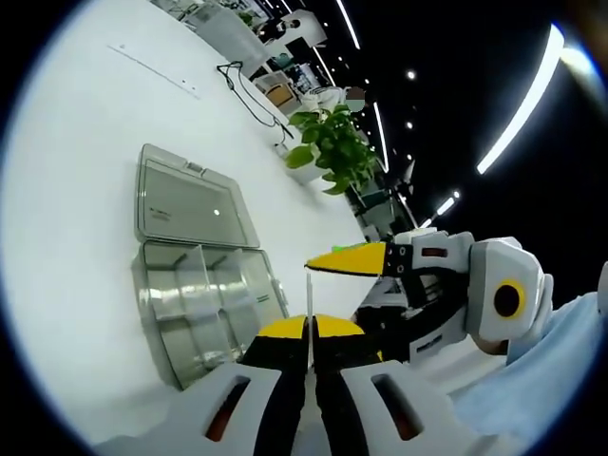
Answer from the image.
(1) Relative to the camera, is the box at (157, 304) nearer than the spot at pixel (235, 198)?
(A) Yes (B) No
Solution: A
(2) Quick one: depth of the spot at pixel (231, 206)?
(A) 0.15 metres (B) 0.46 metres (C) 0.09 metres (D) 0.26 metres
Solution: D
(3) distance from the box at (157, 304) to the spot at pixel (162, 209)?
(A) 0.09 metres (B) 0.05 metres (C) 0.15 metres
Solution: A
